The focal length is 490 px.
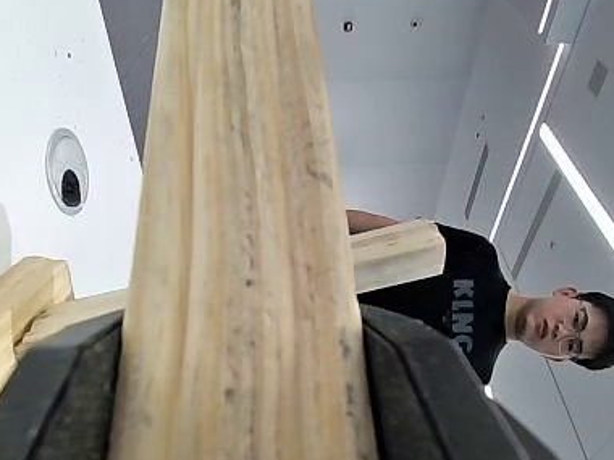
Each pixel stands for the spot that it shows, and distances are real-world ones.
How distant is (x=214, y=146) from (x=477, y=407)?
71mm

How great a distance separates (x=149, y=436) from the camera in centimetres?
6.6

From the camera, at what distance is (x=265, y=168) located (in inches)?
4.00

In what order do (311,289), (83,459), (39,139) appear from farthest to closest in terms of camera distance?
(39,139) > (311,289) > (83,459)

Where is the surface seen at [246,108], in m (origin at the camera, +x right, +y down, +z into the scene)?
(-0.013, -0.026, 0.111)

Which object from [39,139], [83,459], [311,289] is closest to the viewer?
[83,459]

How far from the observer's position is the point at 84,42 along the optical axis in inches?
12.70

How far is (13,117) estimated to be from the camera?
0.247 m

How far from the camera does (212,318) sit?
0.259ft

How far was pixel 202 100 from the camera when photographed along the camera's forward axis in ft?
0.366

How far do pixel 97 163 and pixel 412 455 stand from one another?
32.1 cm

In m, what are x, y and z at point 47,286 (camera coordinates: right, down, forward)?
(-0.130, 0.028, 0.239)

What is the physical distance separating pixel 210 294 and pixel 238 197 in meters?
0.022

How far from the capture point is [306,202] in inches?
3.83

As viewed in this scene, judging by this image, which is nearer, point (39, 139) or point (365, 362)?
point (365, 362)

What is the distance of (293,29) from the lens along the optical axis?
0.130m

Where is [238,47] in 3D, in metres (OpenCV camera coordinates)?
(-0.016, -0.042, 0.123)

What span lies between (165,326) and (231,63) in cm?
6.8

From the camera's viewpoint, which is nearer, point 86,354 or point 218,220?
point 86,354

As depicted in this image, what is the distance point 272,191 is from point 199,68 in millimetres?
39

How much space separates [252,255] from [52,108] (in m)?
0.245

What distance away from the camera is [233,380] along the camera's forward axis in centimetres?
7.3

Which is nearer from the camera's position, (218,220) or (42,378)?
(42,378)
